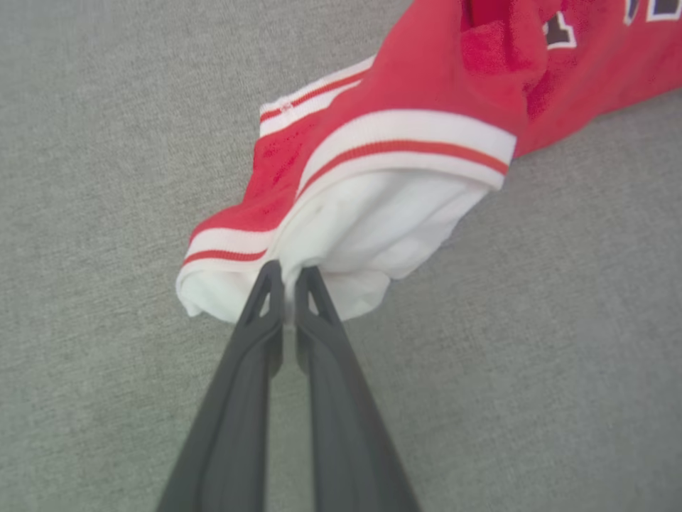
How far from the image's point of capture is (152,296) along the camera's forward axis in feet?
0.46

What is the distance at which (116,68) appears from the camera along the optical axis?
0.17 metres

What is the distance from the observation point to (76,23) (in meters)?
0.17

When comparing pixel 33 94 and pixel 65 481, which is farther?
pixel 33 94

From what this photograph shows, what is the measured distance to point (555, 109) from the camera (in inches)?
5.63

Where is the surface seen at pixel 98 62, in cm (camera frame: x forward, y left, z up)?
(16.7, 13.0, 10.5)

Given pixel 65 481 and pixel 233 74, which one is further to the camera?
pixel 233 74

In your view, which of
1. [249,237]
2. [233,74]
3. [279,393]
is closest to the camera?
[249,237]

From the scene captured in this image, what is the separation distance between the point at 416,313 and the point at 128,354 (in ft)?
0.40

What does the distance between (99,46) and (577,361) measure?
0.28m

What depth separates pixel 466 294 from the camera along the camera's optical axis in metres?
0.15

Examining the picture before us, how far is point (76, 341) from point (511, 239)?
19.2 cm

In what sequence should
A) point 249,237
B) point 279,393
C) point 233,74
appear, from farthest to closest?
point 233,74 → point 279,393 → point 249,237

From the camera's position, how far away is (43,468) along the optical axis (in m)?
0.13

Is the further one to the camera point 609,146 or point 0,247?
point 609,146

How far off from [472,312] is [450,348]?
18 millimetres

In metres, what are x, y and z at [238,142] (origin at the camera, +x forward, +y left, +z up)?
(0.157, 0.048, 0.053)

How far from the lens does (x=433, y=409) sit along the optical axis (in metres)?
0.14

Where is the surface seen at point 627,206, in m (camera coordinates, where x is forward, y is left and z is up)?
(0.164, -0.128, 0.022)

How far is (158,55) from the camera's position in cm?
16.8

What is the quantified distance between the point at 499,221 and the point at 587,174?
49mm

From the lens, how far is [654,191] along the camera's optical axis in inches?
6.56
